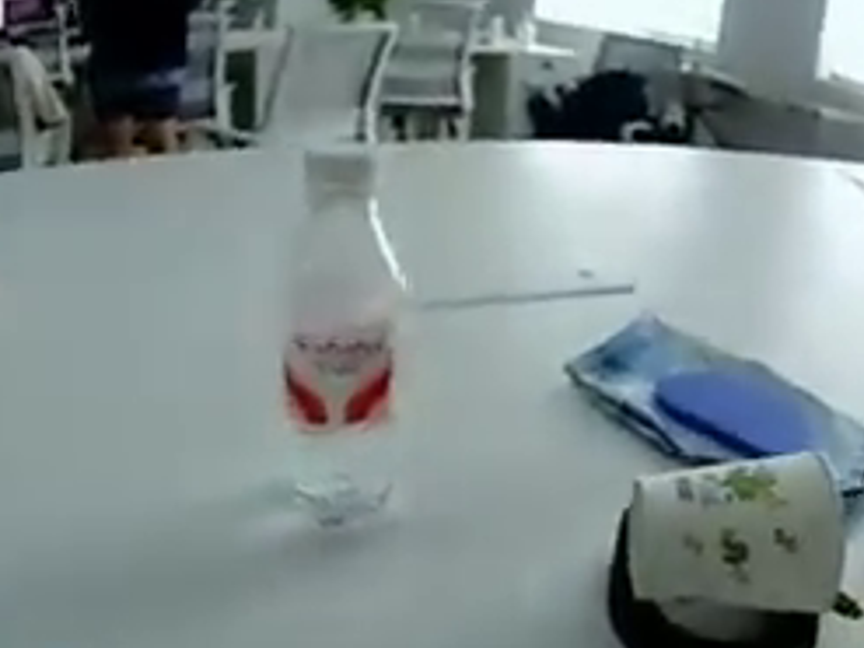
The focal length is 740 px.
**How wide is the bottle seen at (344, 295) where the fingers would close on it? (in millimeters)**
~45 mm

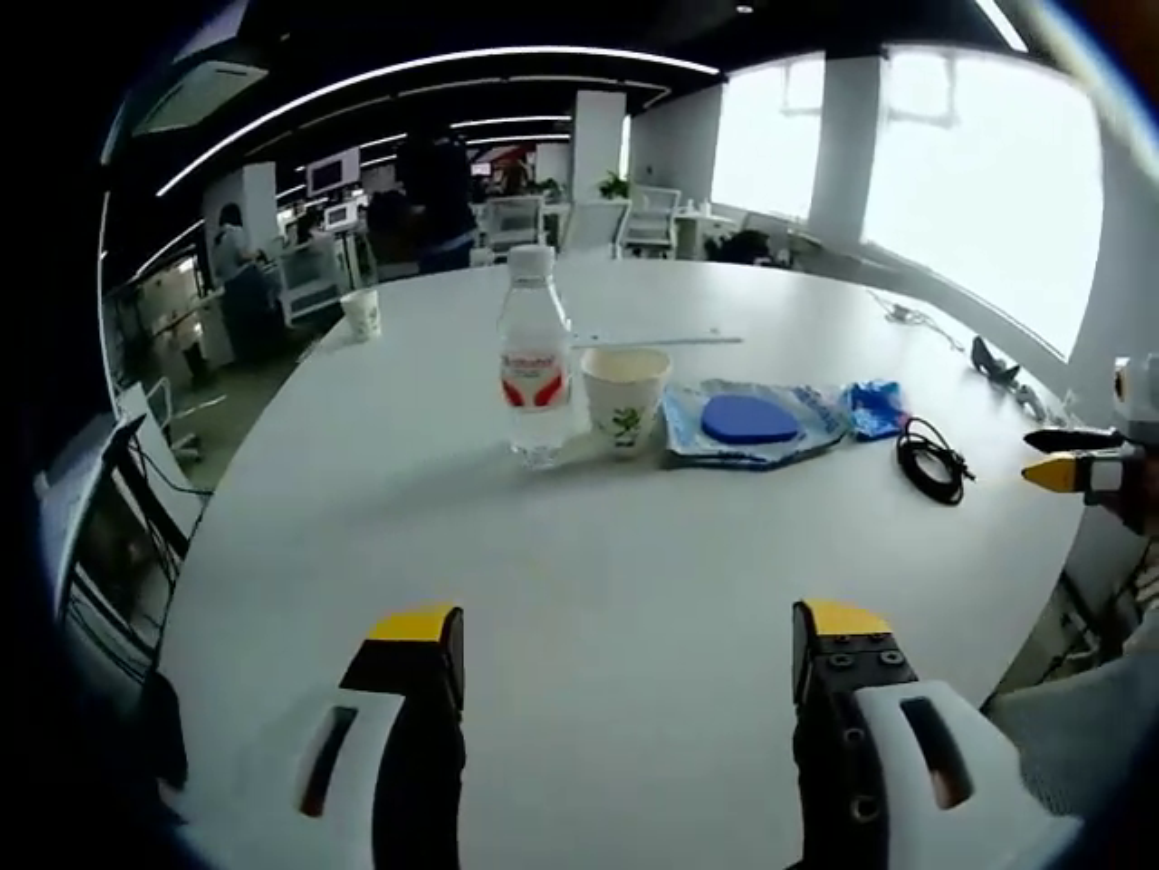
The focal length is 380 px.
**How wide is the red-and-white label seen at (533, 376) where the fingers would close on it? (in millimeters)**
~47 mm

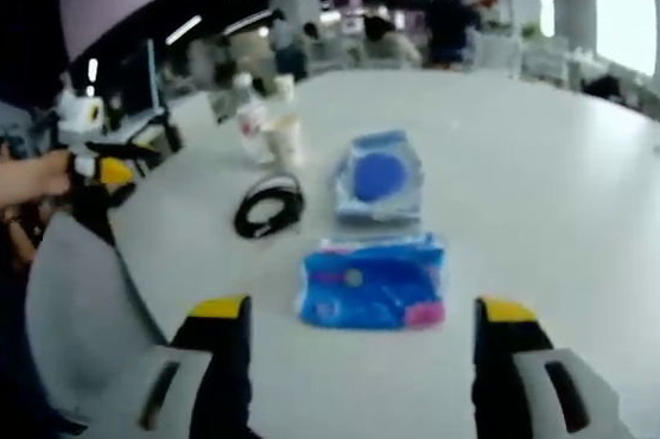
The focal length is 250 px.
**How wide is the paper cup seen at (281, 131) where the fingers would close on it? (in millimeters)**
~59 mm

